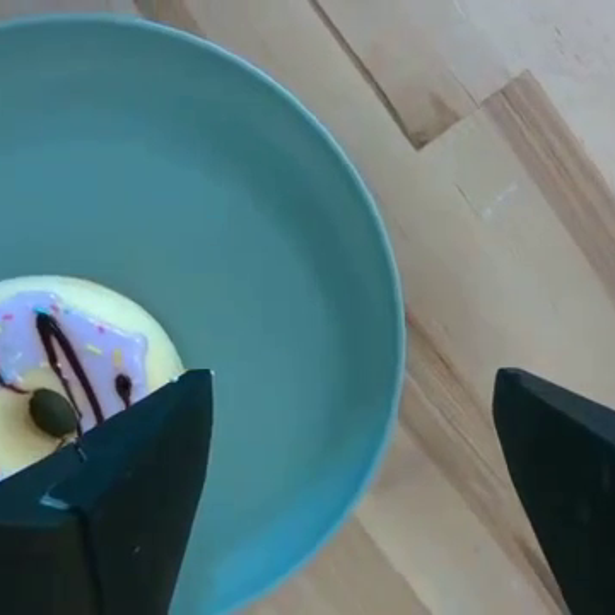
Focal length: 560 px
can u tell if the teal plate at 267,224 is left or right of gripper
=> Left.
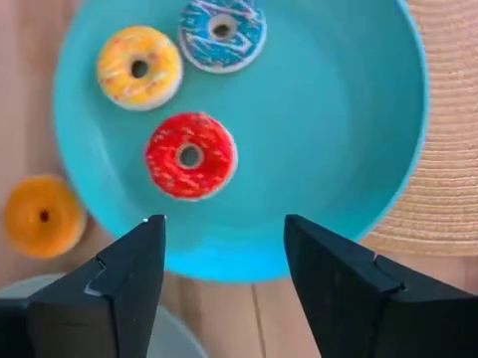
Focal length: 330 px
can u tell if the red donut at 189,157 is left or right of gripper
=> Left.
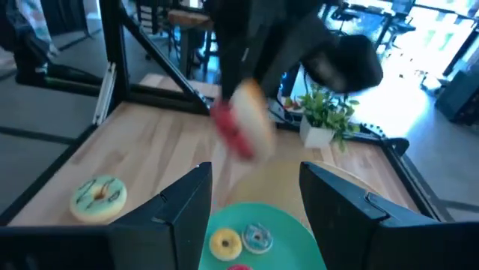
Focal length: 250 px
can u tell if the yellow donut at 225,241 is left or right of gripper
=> Left.
